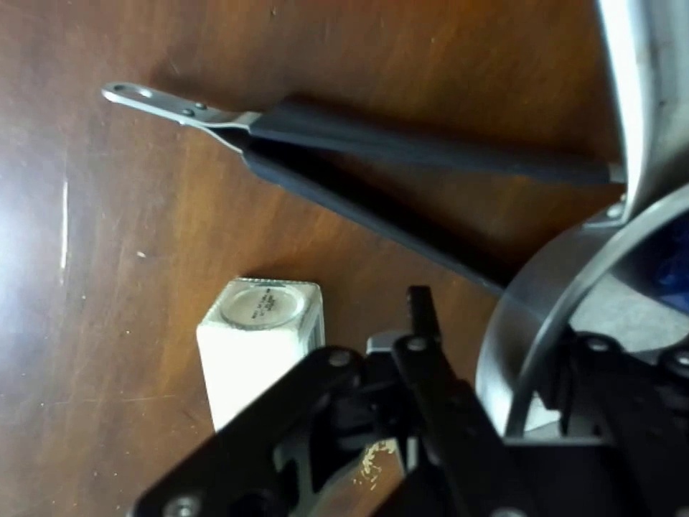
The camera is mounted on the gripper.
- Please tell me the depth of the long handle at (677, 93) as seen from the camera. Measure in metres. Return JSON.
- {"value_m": 0.123}
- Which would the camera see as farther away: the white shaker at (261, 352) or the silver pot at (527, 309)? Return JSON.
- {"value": "white shaker"}
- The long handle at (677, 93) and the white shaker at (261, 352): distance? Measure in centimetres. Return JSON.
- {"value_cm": 15.7}
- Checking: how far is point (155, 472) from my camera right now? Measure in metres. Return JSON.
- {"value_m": 0.310}
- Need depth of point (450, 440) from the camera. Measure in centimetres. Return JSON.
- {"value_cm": 8.6}
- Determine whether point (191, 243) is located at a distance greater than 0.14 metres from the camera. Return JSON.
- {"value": true}
